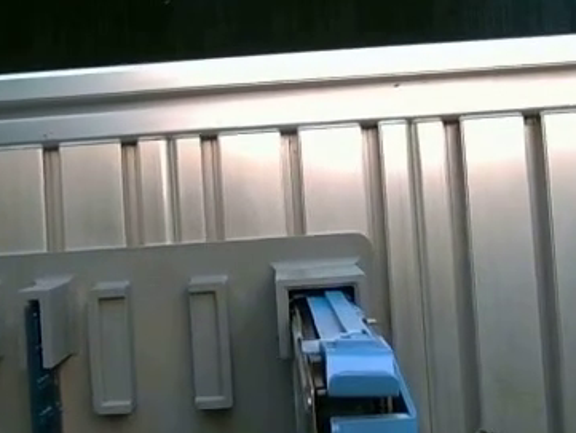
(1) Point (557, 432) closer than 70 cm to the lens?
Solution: Yes
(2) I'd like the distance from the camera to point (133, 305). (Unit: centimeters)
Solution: Around 29.9 cm
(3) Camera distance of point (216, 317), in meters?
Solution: Around 0.295 m
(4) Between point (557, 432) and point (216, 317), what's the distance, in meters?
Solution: Around 0.176 m
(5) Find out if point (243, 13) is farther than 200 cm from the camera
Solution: No
